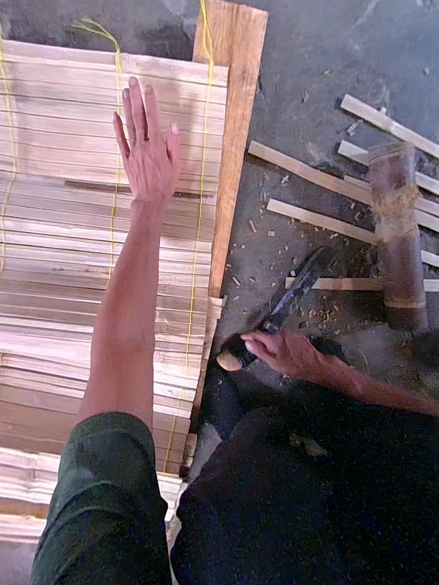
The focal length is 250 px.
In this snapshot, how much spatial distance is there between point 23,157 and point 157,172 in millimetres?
254

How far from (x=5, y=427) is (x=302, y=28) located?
0.888 metres

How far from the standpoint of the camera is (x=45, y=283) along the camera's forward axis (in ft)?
1.390

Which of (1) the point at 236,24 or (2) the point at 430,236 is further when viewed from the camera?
(2) the point at 430,236

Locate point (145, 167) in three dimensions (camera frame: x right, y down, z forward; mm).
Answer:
(-114, -194, 384)

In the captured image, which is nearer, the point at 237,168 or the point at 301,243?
the point at 237,168

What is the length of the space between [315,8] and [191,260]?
516mm

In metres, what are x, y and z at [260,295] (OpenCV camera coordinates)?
(0.084, 0.007, 0.514)

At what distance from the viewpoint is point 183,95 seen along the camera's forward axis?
41.5cm

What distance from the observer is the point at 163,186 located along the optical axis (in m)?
0.399

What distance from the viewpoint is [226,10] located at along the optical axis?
1.322 feet

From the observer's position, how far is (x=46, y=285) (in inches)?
16.63

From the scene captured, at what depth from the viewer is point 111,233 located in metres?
0.435

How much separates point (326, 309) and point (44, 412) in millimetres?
580

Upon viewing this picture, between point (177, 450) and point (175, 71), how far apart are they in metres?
0.650

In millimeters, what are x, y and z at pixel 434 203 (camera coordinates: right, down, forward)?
(455, -189, 524)

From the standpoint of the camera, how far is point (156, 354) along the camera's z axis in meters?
0.416

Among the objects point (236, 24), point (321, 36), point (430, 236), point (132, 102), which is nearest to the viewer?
point (132, 102)

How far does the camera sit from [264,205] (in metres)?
0.492

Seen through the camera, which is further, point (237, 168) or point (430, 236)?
point (430, 236)

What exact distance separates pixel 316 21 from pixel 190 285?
54.1cm

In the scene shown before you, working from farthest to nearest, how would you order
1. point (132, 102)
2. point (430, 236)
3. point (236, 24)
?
point (430, 236), point (236, 24), point (132, 102)

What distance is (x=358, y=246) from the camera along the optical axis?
0.510 metres
